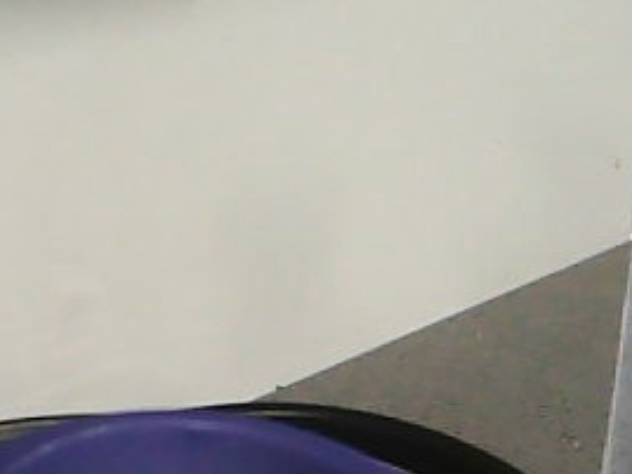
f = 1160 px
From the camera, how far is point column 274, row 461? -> Depth: 11.3cm.
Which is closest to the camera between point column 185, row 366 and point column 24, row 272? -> Point column 24, row 272 sits closer.
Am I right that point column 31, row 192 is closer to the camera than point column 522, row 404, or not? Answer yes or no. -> yes
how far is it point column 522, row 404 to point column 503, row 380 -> About 2.6cm, straight-line.
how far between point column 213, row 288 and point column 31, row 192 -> The distance is about 12.6cm.
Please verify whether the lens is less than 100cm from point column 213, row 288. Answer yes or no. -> yes
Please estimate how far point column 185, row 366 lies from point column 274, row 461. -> Around 49.7cm, point to point.
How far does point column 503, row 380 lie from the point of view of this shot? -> Maybe 67.8cm.
